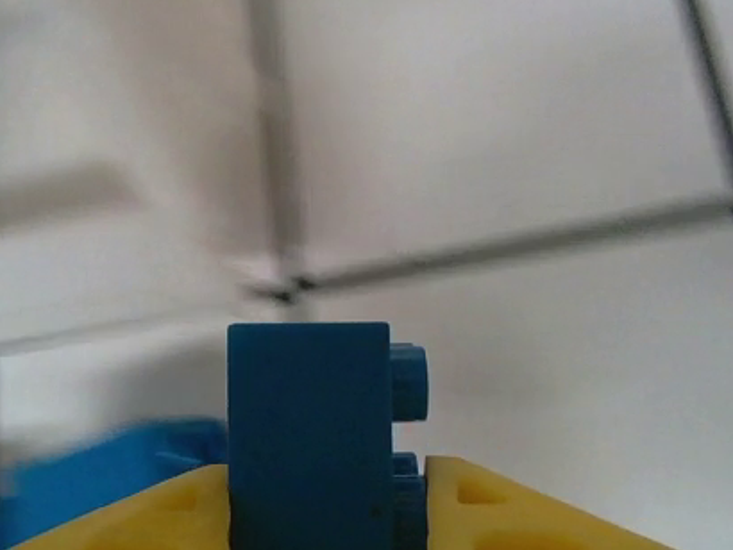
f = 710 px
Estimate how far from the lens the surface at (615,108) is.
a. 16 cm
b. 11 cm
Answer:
a
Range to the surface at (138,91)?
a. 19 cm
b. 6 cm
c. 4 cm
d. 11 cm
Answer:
a
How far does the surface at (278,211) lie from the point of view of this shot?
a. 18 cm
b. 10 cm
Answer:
a
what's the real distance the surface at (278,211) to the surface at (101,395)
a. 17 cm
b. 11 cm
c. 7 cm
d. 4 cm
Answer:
c
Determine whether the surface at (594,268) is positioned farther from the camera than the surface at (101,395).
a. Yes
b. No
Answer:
b
